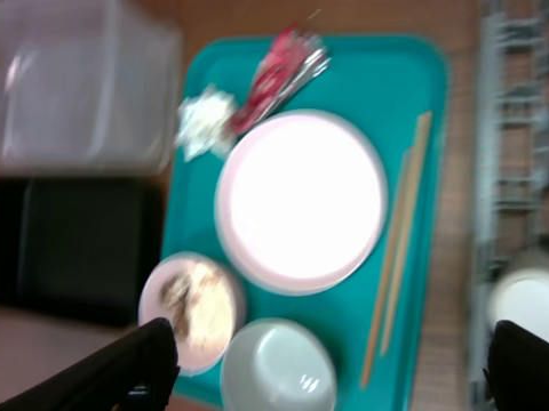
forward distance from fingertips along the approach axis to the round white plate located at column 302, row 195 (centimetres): 29.3
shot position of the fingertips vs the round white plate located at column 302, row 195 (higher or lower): lower
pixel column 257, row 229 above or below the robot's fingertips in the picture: above
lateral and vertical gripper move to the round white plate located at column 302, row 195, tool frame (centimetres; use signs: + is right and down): -3.2, 8.5
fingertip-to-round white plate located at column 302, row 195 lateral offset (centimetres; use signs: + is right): -3.2
